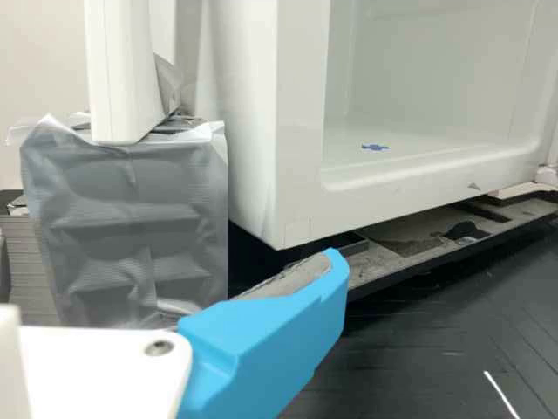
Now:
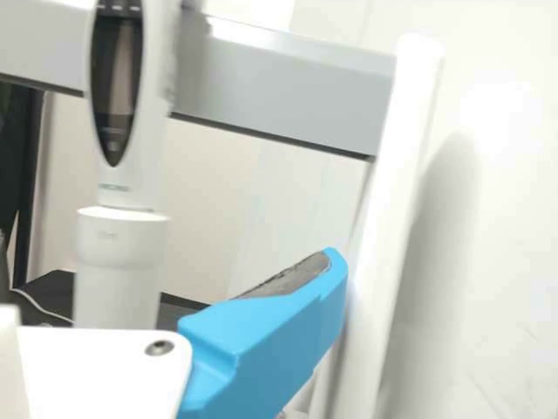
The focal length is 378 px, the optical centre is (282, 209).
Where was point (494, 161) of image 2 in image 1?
out of view
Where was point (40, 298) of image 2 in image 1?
out of view
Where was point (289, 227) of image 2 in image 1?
out of view
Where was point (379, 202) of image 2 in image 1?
out of view
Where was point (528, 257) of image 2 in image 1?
out of view
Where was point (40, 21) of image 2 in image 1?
out of view
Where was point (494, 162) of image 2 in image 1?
out of view
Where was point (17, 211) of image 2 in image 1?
out of view
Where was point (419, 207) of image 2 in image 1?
out of view
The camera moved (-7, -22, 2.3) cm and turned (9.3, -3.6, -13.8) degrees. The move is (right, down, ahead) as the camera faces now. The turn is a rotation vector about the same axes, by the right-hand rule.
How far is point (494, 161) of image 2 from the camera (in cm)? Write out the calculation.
In image 1: out of view, so can't triangulate
Depth by eye: about 18.9 cm
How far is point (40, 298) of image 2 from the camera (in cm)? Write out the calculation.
In image 1: out of view, so can't triangulate
Depth by eye: about 86.0 cm
